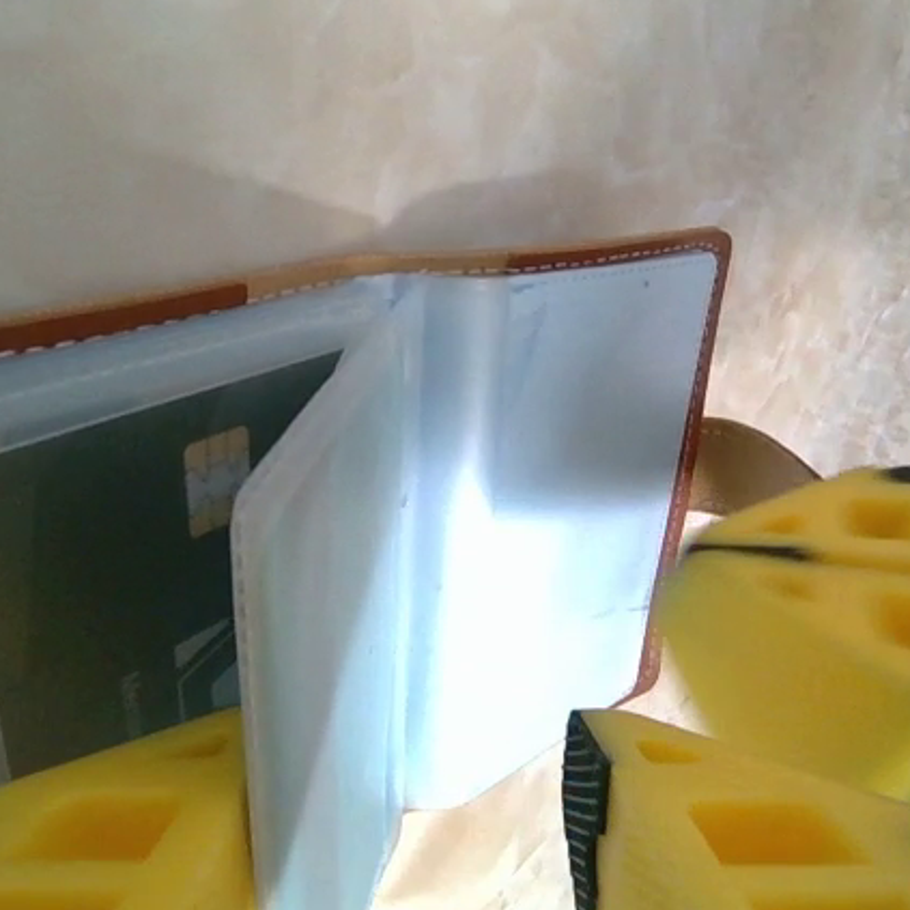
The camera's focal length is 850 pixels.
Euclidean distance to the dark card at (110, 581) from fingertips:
3.9 centimeters
